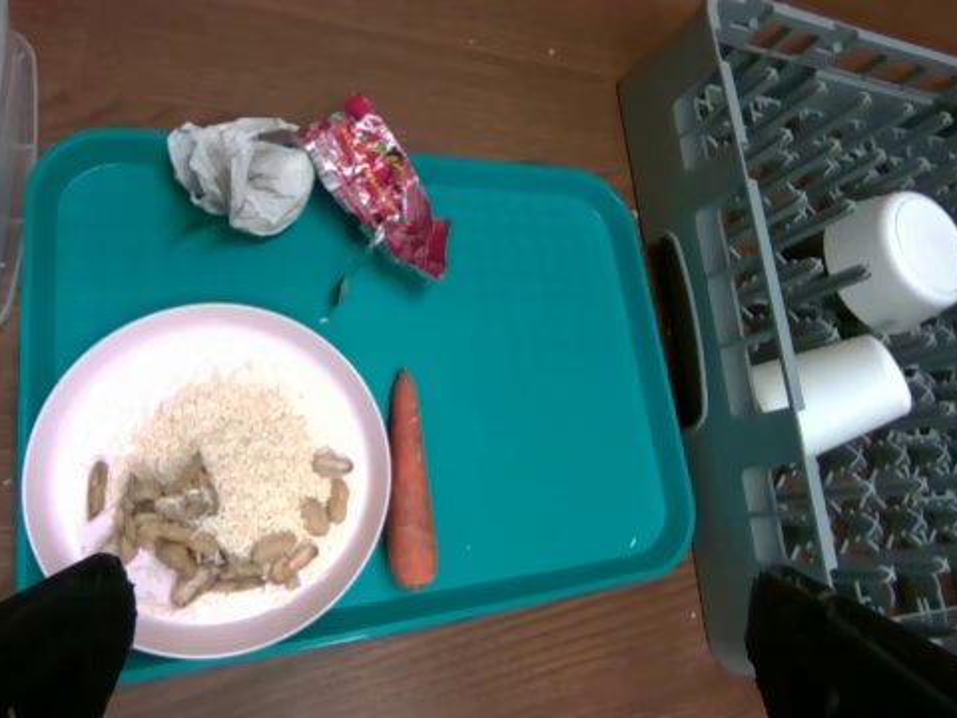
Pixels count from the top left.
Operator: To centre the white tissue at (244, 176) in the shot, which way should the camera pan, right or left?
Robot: left
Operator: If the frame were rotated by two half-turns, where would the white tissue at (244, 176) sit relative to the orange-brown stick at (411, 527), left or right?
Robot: left
